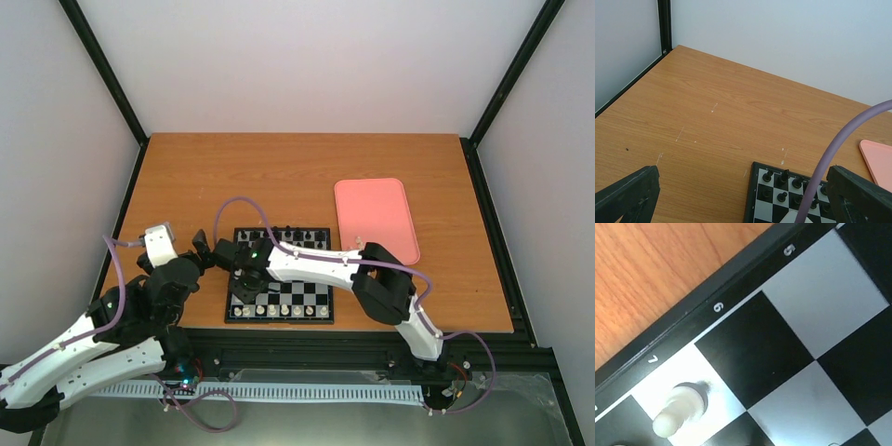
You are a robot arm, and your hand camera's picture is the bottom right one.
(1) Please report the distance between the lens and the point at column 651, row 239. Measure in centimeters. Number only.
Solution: 13.5
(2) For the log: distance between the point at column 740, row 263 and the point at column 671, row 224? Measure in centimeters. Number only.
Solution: 3.7
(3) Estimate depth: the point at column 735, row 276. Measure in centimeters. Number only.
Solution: 11.6
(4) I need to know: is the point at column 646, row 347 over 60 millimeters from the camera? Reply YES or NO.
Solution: YES
